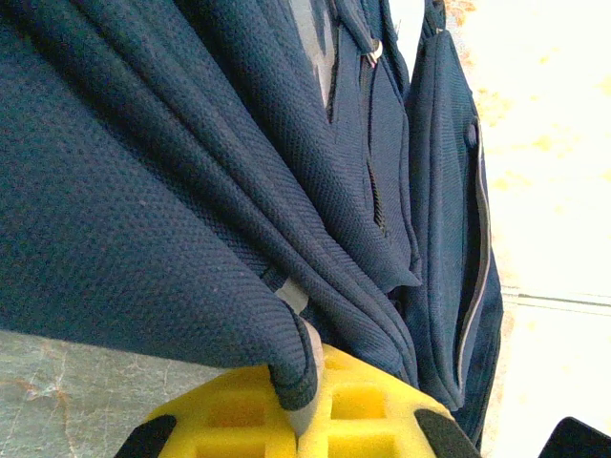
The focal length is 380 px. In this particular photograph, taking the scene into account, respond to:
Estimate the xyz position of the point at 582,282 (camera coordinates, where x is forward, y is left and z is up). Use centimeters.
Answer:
(68.4, -51.9, -9.8)

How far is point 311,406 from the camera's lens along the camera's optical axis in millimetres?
62

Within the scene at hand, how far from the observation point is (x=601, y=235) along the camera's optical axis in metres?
0.562

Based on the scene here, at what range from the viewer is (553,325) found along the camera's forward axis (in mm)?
733

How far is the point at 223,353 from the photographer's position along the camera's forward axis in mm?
62

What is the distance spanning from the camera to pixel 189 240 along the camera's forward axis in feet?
0.199

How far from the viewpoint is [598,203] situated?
1.687ft

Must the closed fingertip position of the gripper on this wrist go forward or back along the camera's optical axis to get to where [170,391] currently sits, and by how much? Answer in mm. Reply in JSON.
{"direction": "forward", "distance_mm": 87}

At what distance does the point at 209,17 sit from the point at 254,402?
0.076m

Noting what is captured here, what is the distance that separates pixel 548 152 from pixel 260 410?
531mm

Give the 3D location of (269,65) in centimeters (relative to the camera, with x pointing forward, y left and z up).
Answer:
(8.3, 0.7, 3.7)

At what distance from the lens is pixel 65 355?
0.482ft

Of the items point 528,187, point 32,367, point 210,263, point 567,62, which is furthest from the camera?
point 528,187

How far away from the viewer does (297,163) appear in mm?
99

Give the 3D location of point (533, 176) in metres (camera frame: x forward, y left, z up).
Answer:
(0.516, -0.322, 0.073)

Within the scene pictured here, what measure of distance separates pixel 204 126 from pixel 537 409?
826 millimetres

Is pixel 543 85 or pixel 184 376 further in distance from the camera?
pixel 543 85

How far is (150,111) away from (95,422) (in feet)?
0.491

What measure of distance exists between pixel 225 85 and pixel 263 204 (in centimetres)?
2.7

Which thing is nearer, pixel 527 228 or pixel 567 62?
pixel 567 62

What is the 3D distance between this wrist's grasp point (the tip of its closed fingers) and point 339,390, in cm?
2.3

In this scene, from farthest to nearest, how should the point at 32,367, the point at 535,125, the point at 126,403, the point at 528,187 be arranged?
the point at 528,187
the point at 535,125
the point at 126,403
the point at 32,367

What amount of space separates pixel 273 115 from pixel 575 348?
2.727ft

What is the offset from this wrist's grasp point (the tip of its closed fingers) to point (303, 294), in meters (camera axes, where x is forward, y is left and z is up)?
(0.005, 0.001, 0.018)

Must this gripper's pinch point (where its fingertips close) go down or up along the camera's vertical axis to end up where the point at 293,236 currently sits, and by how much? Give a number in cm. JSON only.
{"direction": "up", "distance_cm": 3.3}

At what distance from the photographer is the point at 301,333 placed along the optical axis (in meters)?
0.069

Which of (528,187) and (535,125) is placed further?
(528,187)
